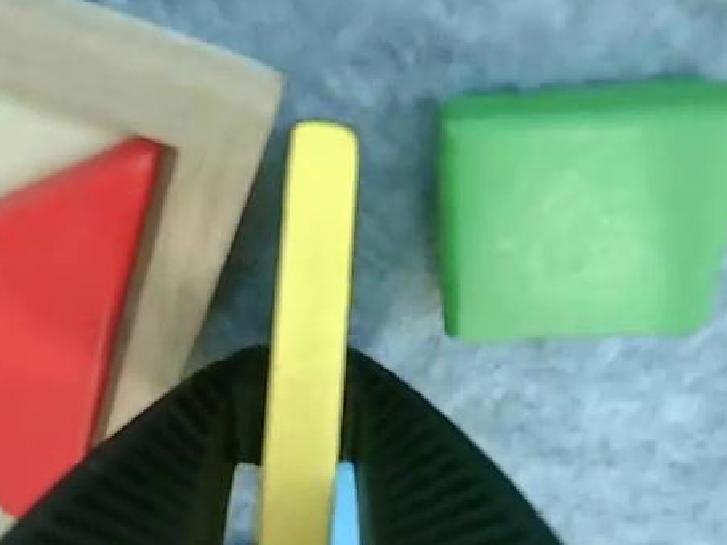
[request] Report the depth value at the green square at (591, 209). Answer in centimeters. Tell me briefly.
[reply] 9.1 cm, roughly.
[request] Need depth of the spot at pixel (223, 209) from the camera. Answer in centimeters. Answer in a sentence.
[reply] I'd say 9.4 cm.
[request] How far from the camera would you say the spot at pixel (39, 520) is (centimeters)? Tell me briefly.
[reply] 8.3 cm from the camera.
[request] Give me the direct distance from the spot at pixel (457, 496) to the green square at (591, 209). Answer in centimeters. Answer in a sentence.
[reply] It's about 3.9 cm.
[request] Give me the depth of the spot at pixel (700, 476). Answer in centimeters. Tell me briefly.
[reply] 13.7 cm, roughly.
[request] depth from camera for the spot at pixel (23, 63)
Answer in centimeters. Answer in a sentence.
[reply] It's about 8.2 cm away.
